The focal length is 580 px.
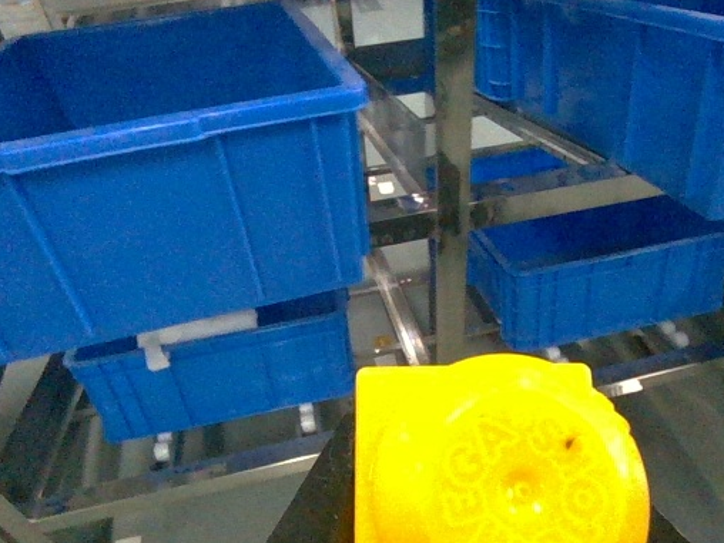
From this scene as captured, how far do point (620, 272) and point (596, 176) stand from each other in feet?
1.162

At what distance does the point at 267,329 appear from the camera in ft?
2.904

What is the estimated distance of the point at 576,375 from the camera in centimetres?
7.3

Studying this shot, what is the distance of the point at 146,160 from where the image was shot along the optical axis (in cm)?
40.8

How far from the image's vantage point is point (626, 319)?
1025mm

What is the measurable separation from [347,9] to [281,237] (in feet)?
2.867

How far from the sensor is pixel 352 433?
81 mm

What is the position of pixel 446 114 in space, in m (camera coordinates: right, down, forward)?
(0.084, -0.155, 0.576)

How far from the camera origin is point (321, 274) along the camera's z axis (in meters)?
0.494

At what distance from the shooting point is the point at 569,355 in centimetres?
123.4

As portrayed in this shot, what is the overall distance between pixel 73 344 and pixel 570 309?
0.785 metres

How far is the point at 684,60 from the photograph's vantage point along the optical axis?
494 mm

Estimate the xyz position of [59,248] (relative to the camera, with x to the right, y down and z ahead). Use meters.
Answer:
(-0.220, -0.016, 0.435)

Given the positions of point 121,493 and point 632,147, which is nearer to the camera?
point 632,147

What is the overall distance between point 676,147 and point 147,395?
0.810 meters

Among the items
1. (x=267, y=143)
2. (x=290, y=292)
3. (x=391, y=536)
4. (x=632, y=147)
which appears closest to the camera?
(x=391, y=536)

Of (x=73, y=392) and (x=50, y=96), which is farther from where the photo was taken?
(x=73, y=392)
